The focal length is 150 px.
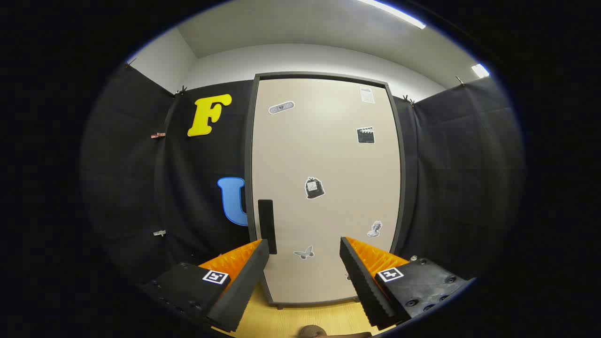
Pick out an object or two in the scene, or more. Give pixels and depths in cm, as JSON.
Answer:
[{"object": "closed shoe cabinet door", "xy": [324, 188], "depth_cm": 32.4}]

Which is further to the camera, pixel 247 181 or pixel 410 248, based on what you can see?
pixel 410 248

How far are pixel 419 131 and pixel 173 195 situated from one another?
1.44 m

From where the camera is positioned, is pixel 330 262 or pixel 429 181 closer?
pixel 330 262

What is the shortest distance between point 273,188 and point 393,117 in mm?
366

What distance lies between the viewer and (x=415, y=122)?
28.11 inches

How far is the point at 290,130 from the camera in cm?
32.5

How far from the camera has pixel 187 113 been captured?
1.843ft

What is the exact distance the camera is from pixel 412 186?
0.71 m

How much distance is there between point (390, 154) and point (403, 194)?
121mm

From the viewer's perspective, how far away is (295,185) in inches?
12.67

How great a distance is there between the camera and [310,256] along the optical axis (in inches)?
12.48

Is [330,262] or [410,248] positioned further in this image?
[410,248]

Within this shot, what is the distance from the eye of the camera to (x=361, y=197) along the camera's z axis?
328 millimetres

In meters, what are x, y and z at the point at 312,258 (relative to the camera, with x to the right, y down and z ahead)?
(0.018, 0.229, 0.317)

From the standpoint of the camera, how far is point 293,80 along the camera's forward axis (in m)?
0.33

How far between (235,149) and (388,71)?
3.827 ft

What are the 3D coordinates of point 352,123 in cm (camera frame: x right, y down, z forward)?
(11.3, -13.8, 33.0)
